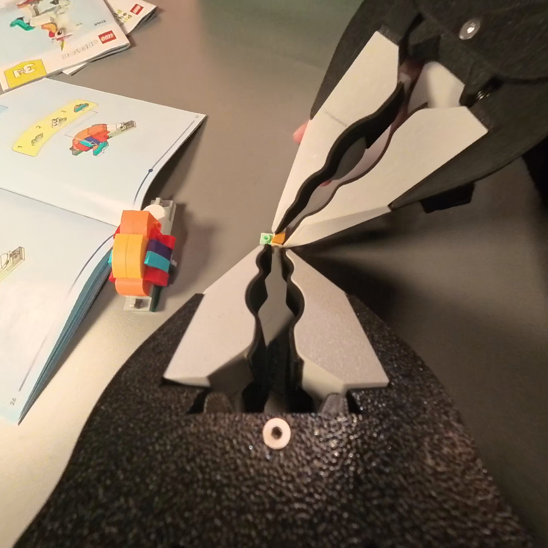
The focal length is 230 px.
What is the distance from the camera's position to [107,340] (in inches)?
5.59

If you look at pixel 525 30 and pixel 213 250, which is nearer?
pixel 525 30

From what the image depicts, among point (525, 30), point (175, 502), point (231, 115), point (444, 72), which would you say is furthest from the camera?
point (231, 115)

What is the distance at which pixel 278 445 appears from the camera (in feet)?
0.171

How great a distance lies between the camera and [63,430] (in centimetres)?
12.7

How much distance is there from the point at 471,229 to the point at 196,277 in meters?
0.194

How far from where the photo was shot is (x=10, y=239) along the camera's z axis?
0.153m

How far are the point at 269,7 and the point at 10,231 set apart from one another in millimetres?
336

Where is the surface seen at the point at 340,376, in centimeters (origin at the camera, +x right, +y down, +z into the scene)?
(1.9, 2.9, 6.5)

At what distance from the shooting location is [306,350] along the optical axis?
72 mm

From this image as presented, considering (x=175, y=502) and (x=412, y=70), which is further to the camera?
(x=412, y=70)

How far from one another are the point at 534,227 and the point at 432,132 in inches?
5.39

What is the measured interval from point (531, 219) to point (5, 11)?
55.7cm

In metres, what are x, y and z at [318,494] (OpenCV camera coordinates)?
(0.008, 0.040, 0.042)

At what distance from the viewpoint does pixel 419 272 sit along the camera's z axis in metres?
0.152

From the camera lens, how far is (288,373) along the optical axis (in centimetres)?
13.4

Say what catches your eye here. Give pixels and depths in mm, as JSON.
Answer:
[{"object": "open instruction booklet", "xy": [74, 154], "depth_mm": 174}]

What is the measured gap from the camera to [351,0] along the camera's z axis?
0.847 feet
